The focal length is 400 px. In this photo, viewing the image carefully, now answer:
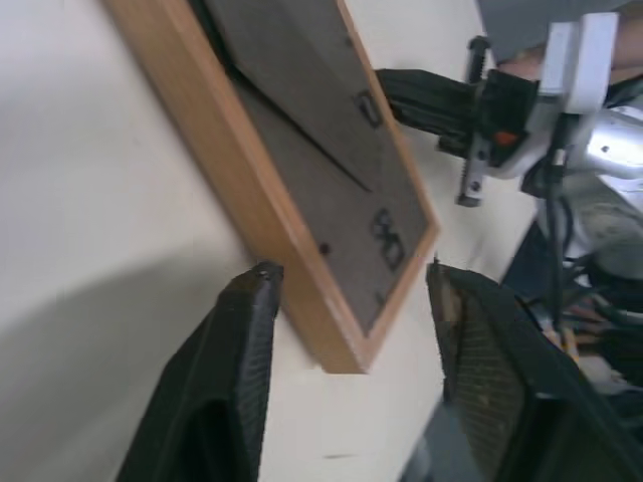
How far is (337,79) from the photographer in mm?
164

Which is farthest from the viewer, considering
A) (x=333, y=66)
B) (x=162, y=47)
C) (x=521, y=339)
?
(x=333, y=66)

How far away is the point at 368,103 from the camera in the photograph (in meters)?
0.187

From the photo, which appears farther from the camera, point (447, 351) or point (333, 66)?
point (333, 66)

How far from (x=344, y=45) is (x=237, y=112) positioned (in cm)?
9.1

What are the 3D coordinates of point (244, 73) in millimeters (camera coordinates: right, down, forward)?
(-22, -49, 114)

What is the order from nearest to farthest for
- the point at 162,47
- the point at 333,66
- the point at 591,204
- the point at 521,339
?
the point at 521,339, the point at 162,47, the point at 333,66, the point at 591,204

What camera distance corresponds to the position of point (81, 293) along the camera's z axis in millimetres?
96

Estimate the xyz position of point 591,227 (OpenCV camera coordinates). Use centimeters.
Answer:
(18.2, -1.0, 26.4)

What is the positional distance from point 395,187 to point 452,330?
11.8 centimetres

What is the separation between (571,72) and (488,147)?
0.179ft

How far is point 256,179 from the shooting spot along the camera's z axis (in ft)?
0.375

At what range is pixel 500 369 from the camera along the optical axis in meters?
0.066

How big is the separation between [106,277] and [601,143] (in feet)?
0.826

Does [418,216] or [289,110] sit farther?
[418,216]

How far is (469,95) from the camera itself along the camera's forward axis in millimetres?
228

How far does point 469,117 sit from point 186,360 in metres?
0.212

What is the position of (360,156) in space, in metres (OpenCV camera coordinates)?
(0.016, -0.036, 0.167)

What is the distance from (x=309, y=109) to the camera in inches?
5.47

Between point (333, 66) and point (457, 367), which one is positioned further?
point (333, 66)

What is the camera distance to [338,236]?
0.459 ft

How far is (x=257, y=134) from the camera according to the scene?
0.116 m

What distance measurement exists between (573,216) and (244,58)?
0.813 feet
